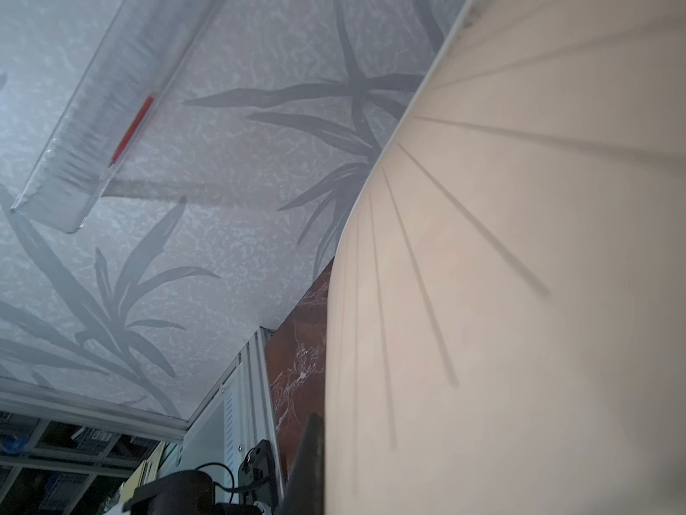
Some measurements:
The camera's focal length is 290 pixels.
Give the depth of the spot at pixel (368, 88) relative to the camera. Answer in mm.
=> 462 mm
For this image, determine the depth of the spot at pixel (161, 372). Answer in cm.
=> 55.9 cm
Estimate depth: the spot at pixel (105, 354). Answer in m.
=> 0.503 m
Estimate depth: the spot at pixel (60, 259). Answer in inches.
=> 16.3 in
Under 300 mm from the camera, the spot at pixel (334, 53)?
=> No
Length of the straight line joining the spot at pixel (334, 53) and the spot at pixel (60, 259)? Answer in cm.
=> 50.9 cm
